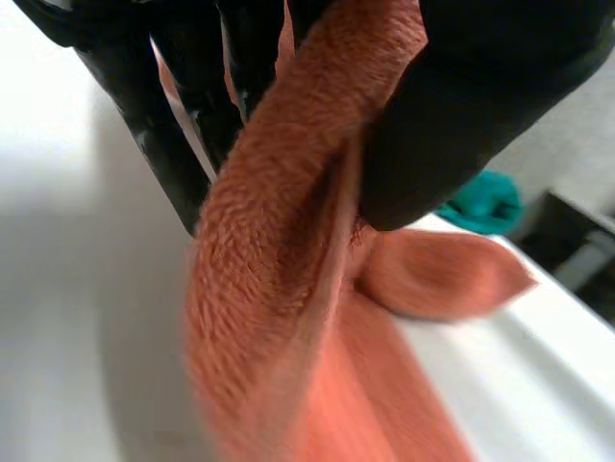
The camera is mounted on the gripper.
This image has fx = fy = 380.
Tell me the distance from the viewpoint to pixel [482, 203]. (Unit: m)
0.53
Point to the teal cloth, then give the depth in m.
[480, 201], 0.53 metres
